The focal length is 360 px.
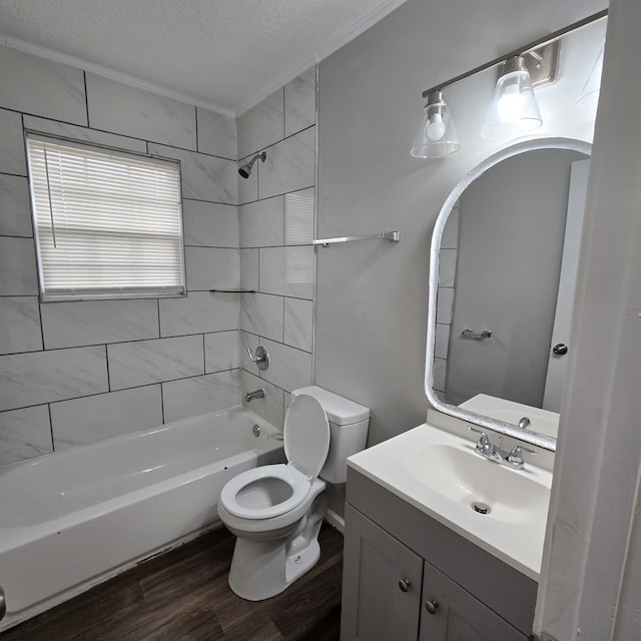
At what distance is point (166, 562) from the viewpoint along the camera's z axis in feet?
5.94

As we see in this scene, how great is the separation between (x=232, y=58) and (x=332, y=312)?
1.45m

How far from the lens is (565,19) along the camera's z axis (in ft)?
3.42

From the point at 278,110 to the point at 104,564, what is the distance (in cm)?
256

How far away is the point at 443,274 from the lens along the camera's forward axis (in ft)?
4.65

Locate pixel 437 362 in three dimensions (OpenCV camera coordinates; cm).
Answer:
(48, 17, 146)

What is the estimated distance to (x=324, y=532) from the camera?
201cm

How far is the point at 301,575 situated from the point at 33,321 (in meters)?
1.95

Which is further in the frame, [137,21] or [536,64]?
[137,21]

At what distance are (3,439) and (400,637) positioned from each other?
86.2 inches

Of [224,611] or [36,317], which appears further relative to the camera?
[36,317]

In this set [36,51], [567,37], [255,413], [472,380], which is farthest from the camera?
[255,413]

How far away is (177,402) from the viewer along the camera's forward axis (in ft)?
8.30

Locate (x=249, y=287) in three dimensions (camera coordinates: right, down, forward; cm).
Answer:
(-52, -24, 261)

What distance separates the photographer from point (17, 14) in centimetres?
159

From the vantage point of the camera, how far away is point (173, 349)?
8.10 feet

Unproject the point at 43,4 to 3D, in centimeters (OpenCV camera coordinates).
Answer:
(-117, -134, 152)

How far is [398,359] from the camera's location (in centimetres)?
162

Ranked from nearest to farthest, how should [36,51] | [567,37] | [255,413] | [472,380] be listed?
1. [567,37]
2. [472,380]
3. [36,51]
4. [255,413]

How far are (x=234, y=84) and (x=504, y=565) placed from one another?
2.58 m

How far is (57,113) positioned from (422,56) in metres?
1.90

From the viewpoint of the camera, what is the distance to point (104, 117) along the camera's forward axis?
2.06 metres

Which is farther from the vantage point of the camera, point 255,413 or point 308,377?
point 255,413
